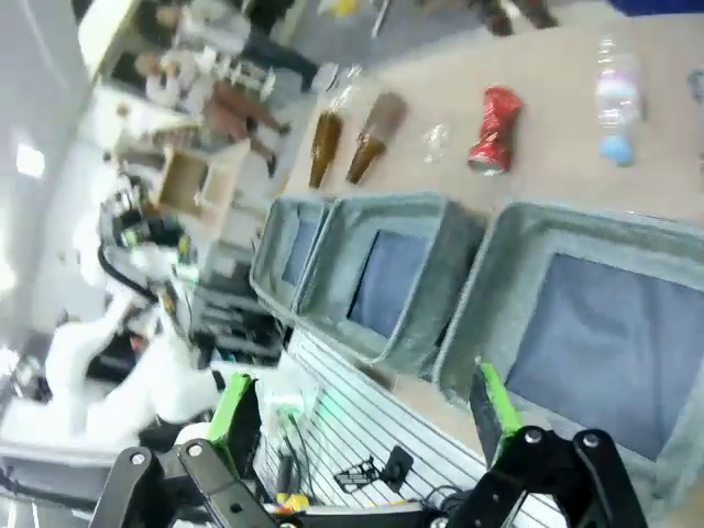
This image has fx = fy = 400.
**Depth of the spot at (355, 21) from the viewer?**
Somewhere near 315.9 centimetres.

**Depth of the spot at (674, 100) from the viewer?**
Somewhere near 30.8 centimetres.

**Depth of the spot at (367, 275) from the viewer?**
Somewhere near 68.3 centimetres.

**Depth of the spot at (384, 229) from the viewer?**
Somewhere near 67.9 centimetres.

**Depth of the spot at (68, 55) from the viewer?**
Somewhere near 285.8 centimetres.

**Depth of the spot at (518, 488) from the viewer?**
Somewhere near 7.5 centimetres.

